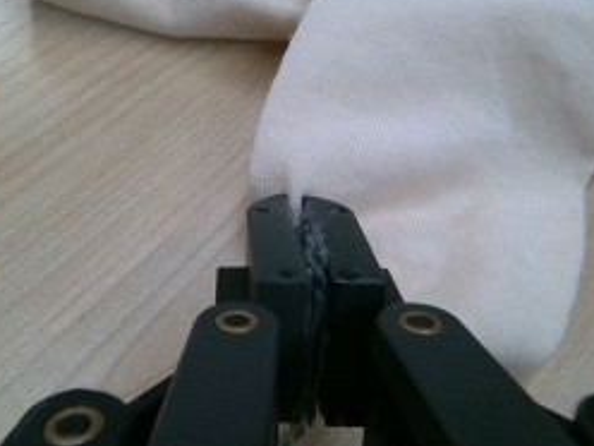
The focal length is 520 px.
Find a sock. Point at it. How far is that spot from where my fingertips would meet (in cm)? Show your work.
Where the fingertips would meet: at (288, 267), depth ≈ 11.4 cm
Sock: at (477, 58), depth ≈ 10.8 cm
Forward = object depth - fingertip depth = 10.8 - 11.4 = -0.6 cm
Right of the fingertips ≈ 3.9 cm
Down from the fingertips ≈ -4.4 cm
Distance = sqrt(forward^2 + right^2 + down^2) = sqrt((-0.6)^2 + 3.9^2 + (-4.4)^2) = 5.9 cm
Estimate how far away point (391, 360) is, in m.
0.067
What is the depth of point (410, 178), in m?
0.106
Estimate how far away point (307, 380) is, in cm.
8.2
